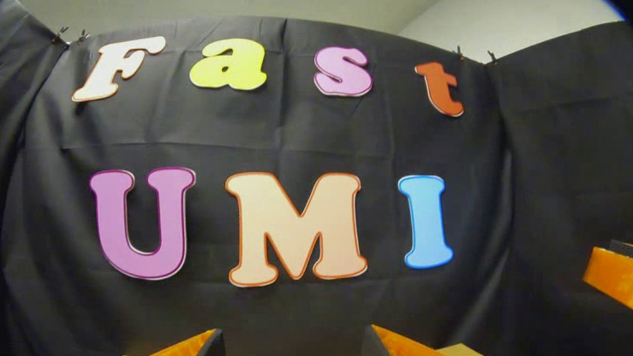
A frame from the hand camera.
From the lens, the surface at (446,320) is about 68.3 cm away.
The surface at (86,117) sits 57.3 cm from the camera.
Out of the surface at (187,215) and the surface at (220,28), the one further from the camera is the surface at (220,28).
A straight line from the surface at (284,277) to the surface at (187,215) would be 28.4 cm long.
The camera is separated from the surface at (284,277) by 59.6 cm.
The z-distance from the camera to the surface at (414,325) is 65.0 cm.
